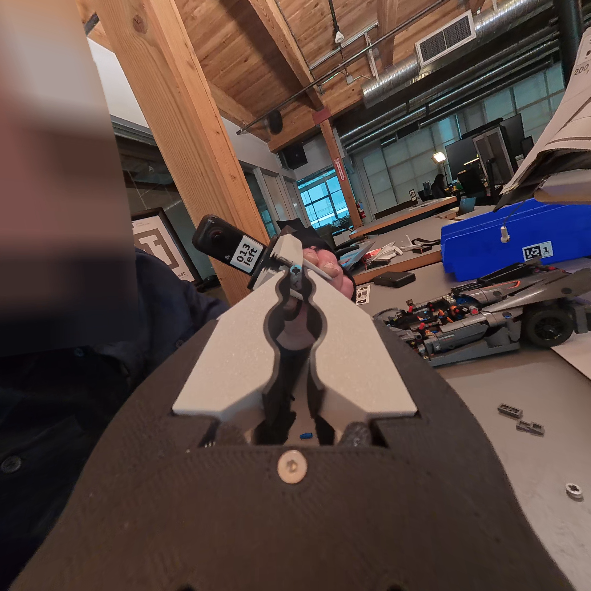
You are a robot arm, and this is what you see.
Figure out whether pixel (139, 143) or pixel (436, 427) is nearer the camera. pixel (436, 427)
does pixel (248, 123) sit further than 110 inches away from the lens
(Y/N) Y
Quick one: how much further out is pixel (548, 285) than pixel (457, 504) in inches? 9.1 inches
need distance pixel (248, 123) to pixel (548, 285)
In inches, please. 203.0 inches
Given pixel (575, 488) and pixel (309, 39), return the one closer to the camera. pixel (575, 488)
